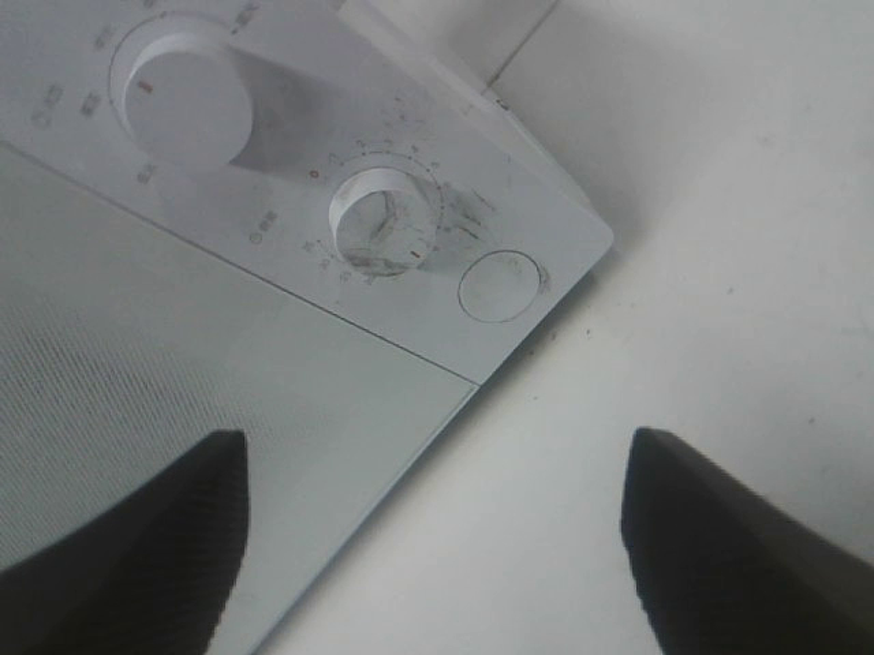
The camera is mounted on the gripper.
Prompt: From the tips of the fingers, how far is it to the round button seen at (499, 287)? Reply in plain English.
Response: The fingertips are 16.8 cm from the round button seen at (499, 287).

